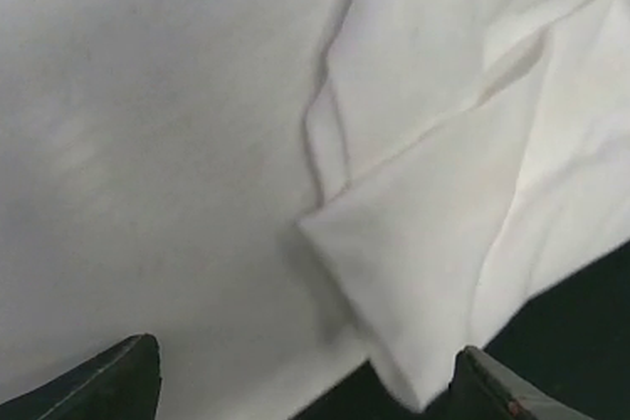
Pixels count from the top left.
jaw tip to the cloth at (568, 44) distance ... 0.117 m
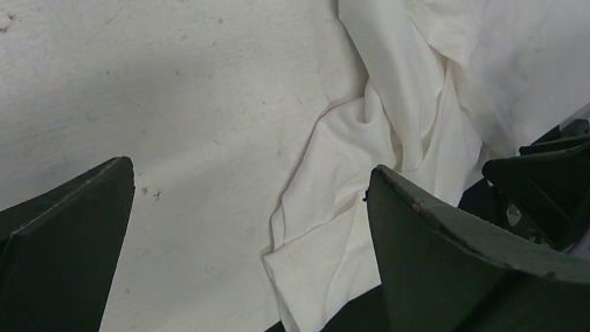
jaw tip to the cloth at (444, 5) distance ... 0.235 m
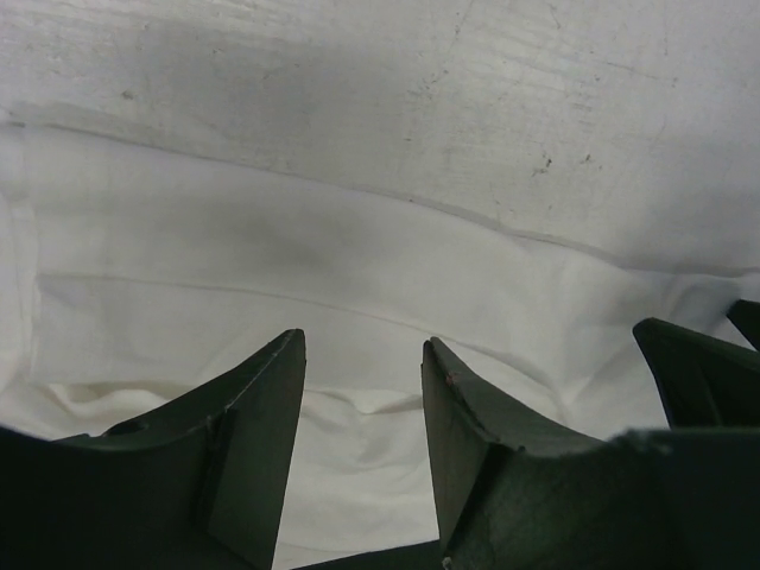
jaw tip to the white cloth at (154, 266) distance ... 0.089 m
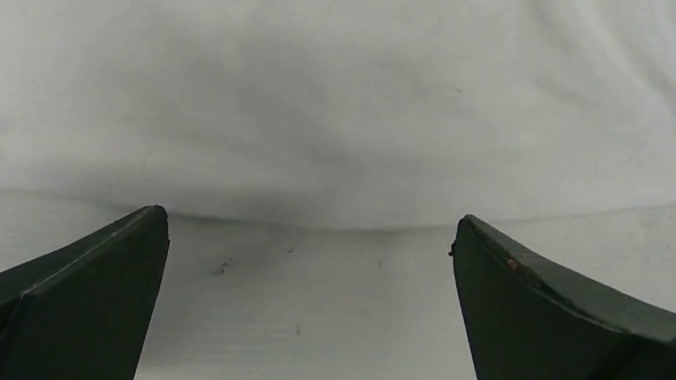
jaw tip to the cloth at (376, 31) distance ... 0.067 m
